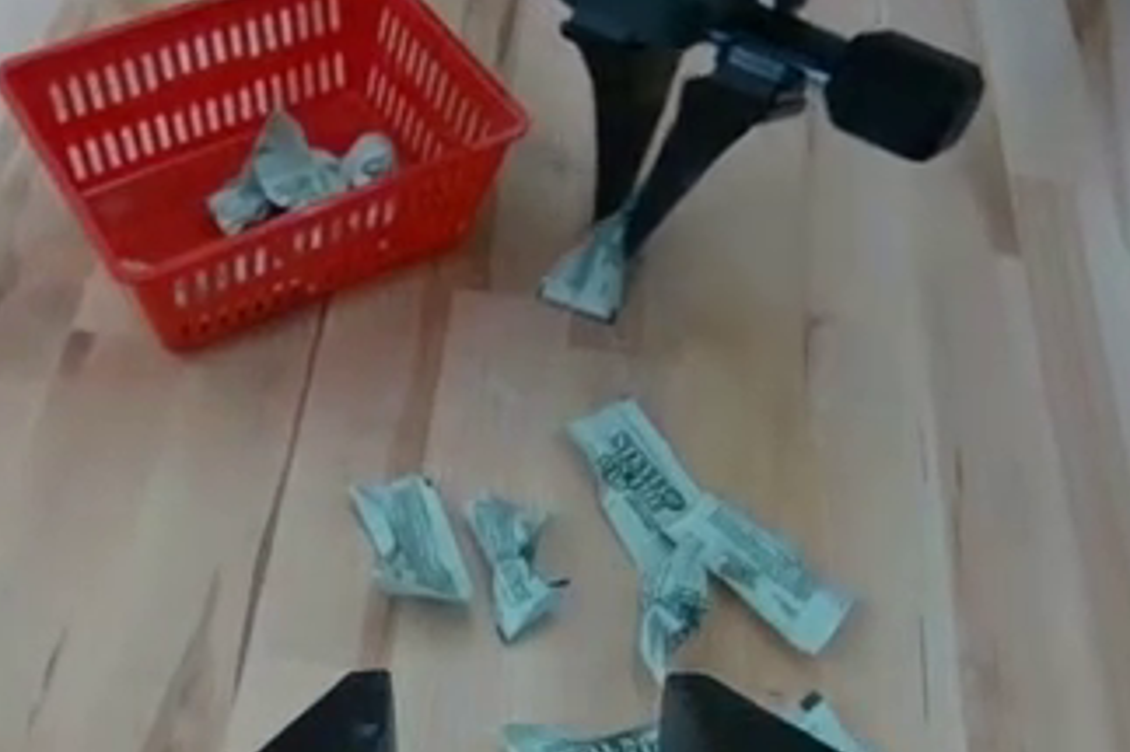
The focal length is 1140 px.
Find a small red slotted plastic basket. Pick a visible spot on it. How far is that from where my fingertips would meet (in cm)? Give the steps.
Where the fingertips would meet: at (534, 722), depth ~ 11.0 cm
Small red slotted plastic basket: at (145, 99), depth ~ 41.8 cm
Forward = object depth - fingertip depth = 41.8 - 11.0 = 30.8 cm
Right of the fingertips ~ -11.5 cm
Down from the fingertips ~ -17.7 cm
Straight-line distance = sqrt(forward**2 + right**2 + down**2) = sqrt(30.8**2 + (-11.5)**2 + (-17.7)**2) = 37.3 cm
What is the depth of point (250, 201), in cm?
41.9
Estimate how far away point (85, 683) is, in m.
0.333
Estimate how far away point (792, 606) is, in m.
0.355
